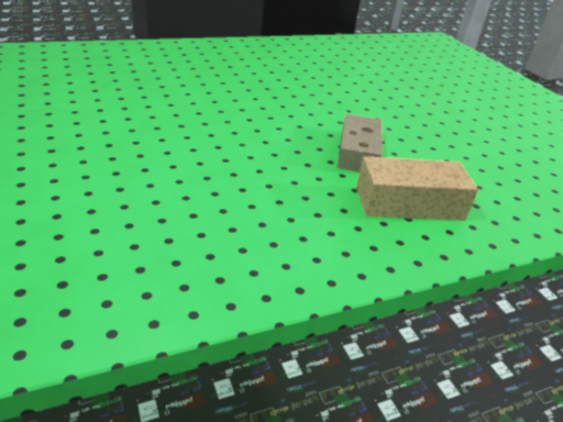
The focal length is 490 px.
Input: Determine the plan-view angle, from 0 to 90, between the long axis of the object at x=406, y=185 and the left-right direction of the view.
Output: 4°
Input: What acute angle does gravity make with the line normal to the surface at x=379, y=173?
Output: 0°
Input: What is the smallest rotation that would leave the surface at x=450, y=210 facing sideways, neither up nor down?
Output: 0°
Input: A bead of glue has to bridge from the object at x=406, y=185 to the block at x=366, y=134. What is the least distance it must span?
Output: 3.0 cm
